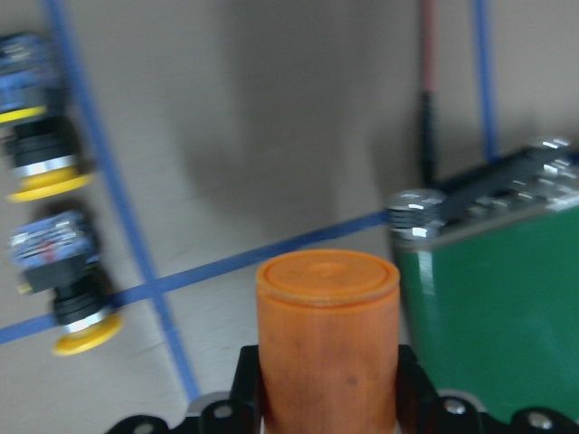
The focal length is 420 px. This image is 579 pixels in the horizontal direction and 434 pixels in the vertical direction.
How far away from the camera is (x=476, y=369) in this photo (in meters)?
0.240

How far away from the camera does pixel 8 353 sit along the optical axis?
26.5cm

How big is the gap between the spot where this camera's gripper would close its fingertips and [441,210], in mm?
104

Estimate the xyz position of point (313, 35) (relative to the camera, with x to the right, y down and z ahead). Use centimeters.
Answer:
(1.3, -10.8, 24.7)

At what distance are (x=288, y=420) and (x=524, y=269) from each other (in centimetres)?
17.8

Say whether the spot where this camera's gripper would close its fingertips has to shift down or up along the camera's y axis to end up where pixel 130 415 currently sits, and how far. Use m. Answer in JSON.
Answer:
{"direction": "down", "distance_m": 0.079}

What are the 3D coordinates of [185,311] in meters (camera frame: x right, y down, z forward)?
(-0.070, 0.061, 0.278)

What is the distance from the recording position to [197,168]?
0.837 feet

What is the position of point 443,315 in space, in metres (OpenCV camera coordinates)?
(0.083, 0.053, 0.229)

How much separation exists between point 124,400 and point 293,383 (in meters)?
0.214

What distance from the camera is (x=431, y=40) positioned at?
0.260 m

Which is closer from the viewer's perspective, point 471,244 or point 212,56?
point 471,244

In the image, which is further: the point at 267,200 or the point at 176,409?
the point at 176,409

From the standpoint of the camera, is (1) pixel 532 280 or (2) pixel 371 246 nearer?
(1) pixel 532 280

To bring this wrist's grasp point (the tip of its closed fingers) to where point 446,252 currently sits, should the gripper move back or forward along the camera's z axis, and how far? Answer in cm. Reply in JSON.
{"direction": "forward", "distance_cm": 5.8}

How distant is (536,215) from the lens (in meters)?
0.221

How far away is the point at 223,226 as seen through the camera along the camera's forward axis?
0.876ft

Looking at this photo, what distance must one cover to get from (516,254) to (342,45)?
155 millimetres

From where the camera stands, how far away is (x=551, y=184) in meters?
0.243

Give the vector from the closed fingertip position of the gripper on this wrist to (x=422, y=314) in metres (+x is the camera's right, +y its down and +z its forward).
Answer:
(0.059, -0.005, 0.070)

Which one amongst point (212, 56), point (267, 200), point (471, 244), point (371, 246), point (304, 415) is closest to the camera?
point (304, 415)

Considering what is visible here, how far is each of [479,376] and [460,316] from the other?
43 millimetres

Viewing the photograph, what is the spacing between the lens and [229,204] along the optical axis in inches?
10.40

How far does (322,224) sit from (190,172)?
0.091m

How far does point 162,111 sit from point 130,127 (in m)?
0.021

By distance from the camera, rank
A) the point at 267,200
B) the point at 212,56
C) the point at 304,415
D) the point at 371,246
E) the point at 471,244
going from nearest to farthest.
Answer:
the point at 304,415
the point at 471,244
the point at 212,56
the point at 267,200
the point at 371,246

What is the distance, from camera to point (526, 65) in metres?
0.275
